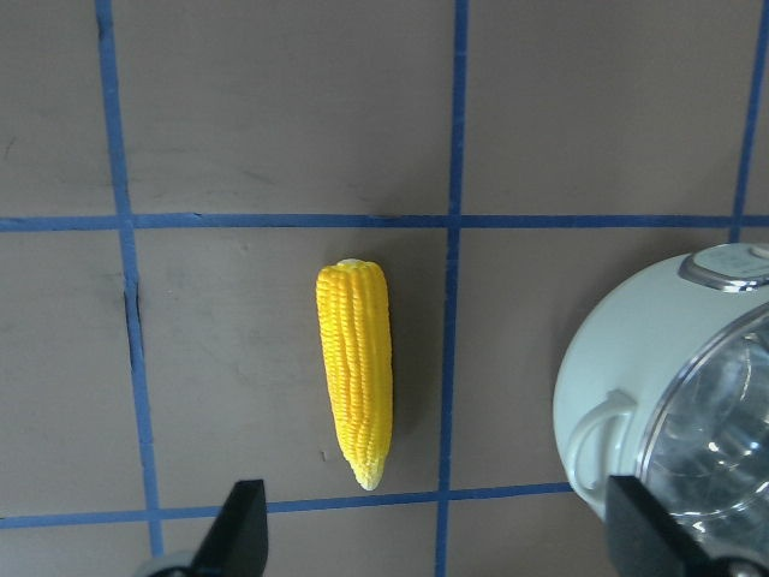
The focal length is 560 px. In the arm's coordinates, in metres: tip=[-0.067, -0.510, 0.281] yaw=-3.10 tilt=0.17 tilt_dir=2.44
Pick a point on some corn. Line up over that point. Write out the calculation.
Corn: at (351, 287)
Spot straight below the gripper: (361, 297)
Error right in the image ≈ -0.007 m
Error up in the image ≈ 0.007 m
Image right, in the arm's axes = (cos(yaw), sin(yaw)) = (cos(-3.10), sin(-3.10)) = (-0.999, -0.042)
Image up, in the arm's axes = (-sin(yaw), cos(yaw)) = (0.042, -0.999)
Move = error right × image right + error up × image up = -0.007 × (-0.999, -0.042) + 0.007 × (0.042, -0.999) = (0.007, -0.007) m
Target = tip + move = (-0.067, -0.510) + (0.007, -0.007) = (-0.060, -0.517) m
Distance to move = √(0.007² + (-0.007)²) = 0.010 m
Lined up before moving (within 0.02 m)? 0.010 < 0.02, so yes
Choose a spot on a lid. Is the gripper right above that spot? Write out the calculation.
Lid: at (722, 501)
Spot straight below the gripper: (361, 297)
Error right in the image ≈ 0.276 m
Error up in the image ≈ -0.170 m
Image right, in the arm's axes = (cos(yaw), sin(yaw)) = (cos(-3.10), sin(-3.10)) = (-0.999, -0.042)
Image up, in the arm's axes = (-sin(yaw), cos(yaw)) = (0.042, -0.999)
Move = error right × image right + error up × image up = 0.276 × (-0.999, -0.042) + (-0.170) × (0.042, -0.999) = (-0.283, 0.158) m
Target = tip + move = (-0.067, -0.510) + (-0.283, 0.158) = (-0.350, -0.352) m
Distance to move = √((-0.283)² + 0.158²) = 0.324 m
Lined up (within 0.02 m)? 0.324 ≥ 0.02, so no
